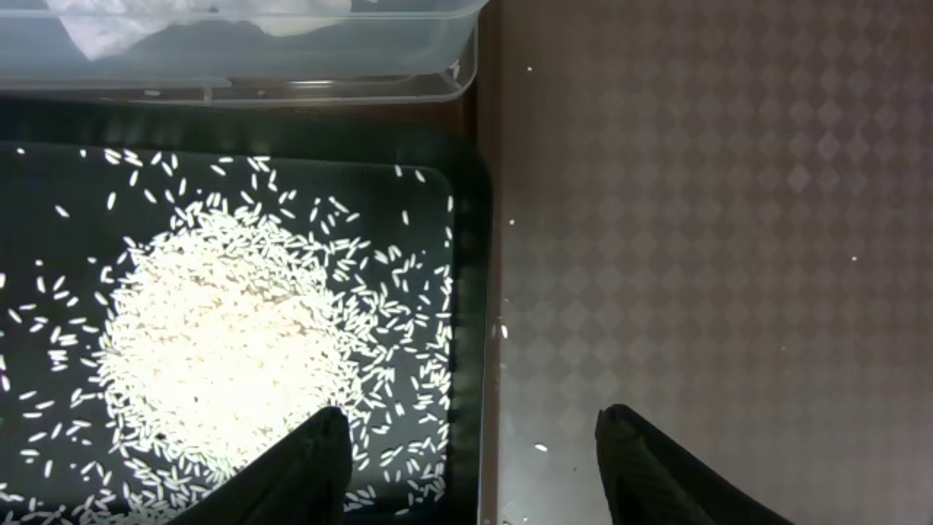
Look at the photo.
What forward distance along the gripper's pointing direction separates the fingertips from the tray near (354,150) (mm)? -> Roughly 140 millimetres
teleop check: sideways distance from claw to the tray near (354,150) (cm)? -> 5.1 centimetres left
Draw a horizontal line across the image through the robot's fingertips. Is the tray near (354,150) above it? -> Yes
